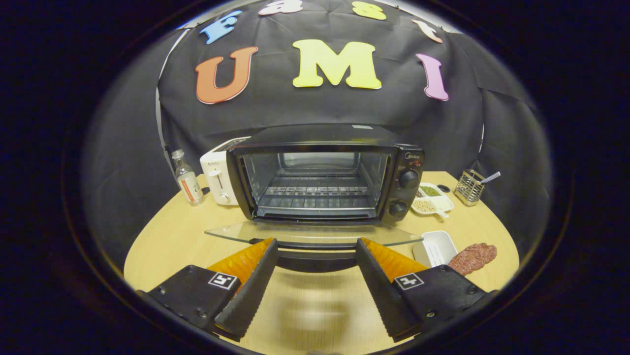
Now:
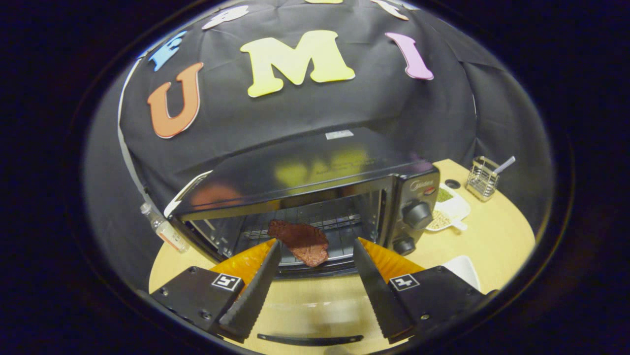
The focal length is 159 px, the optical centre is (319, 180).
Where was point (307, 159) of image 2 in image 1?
[340, 136]
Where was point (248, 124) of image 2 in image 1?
[287, 107]
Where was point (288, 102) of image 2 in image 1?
[324, 97]
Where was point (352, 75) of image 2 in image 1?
[379, 86]
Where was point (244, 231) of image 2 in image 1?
[271, 186]
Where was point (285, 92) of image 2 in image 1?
[323, 88]
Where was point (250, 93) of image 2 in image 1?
[294, 83]
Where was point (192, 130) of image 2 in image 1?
[235, 102]
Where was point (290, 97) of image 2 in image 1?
[326, 94]
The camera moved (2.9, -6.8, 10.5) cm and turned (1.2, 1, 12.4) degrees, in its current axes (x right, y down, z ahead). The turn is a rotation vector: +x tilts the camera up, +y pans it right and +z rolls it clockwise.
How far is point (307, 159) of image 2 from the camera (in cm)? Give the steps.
Same point in image 1: (340, 136)
Lens distortion: too large to triangulate
Depth ≈ 19.6 cm
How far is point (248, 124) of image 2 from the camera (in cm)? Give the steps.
Same point in image 1: (287, 107)
Lens distortion: too large to triangulate
Depth ≈ 44.1 cm
